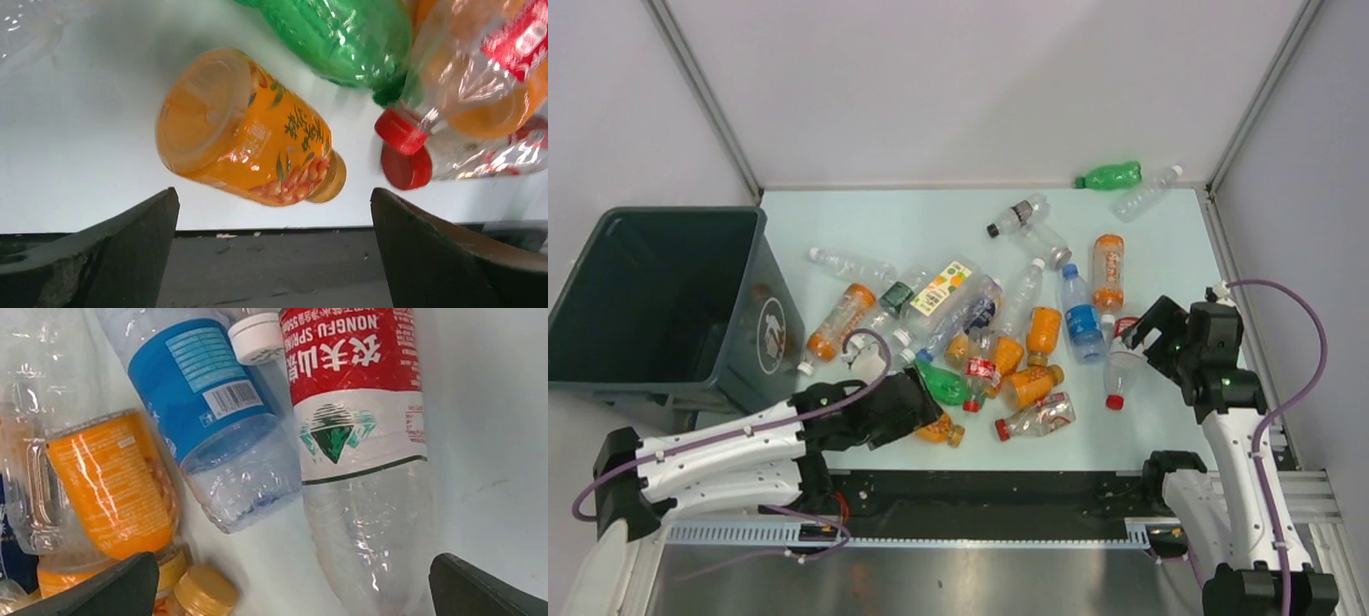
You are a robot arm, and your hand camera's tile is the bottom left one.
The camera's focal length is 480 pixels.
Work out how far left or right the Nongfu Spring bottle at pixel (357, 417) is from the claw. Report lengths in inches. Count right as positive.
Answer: 1.1
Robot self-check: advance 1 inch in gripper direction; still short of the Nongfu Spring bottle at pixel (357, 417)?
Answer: yes
